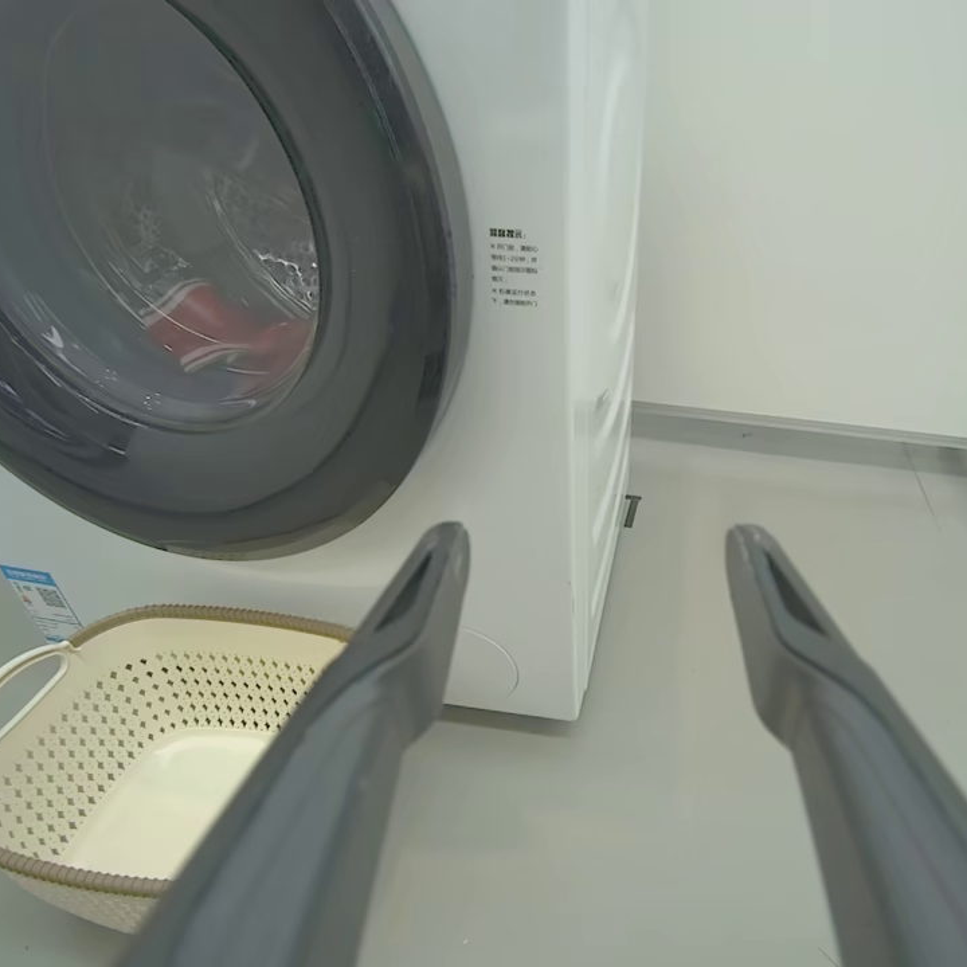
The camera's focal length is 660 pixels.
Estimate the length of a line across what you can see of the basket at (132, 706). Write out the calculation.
Actual span ≈ 23.1 cm
Edges: (10, 874), (204, 608)
Span in the image = √((204 - 10)² + (874 - 608)²) = 329 px
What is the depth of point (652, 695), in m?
0.684
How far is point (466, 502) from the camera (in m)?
0.491
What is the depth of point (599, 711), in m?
0.667
